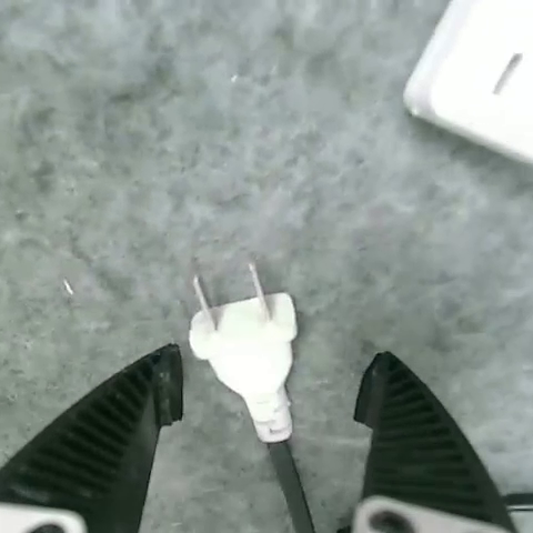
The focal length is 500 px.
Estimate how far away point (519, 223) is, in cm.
11.1
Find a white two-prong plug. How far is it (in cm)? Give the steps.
Pixel: (244, 335)
Edge pixels: (194, 350), (291, 354)
Span in the image = sqrt((291 - 194)**2 + (354 - 350)**2) = 97 px
True span ~ 2.5 cm
Distance = focal length * true span / span in the image = 500 * 2.5 / 97 = 12.9 cm
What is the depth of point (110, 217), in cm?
12.2
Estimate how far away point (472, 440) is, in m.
0.137
